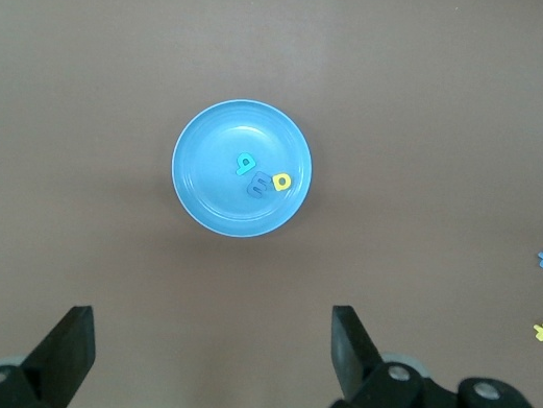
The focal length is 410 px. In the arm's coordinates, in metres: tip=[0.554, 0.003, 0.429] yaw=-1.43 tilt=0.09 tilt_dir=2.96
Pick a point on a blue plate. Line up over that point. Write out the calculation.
Blue plate: pixel (242, 154)
Spot straight below the gripper: (241, 154)
Error right in the image: about 0.002 m
Error up in the image: about 0.000 m
Image right, in the arm's axes = (cos(yaw), sin(yaw)) = (cos(-1.43), sin(-1.43)) = (0.140, -0.990)
Image up, in the arm's axes = (-sin(yaw), cos(yaw)) = (0.990, 0.140)
Move = error right * image right + error up * image up = 0.002 * (0.140, -0.990) + 0.000 * (0.990, 0.140) = (0.000, -0.002) m
Target = tip + move = (0.554, 0.003) + (0.000, -0.002) = (0.554, 0.001) m
Distance to move = sqrt(0.000^2 + (-0.002)^2) = 0.002 m
Lined up already (within 0.02 m)? 0.002 < 0.02, so yes
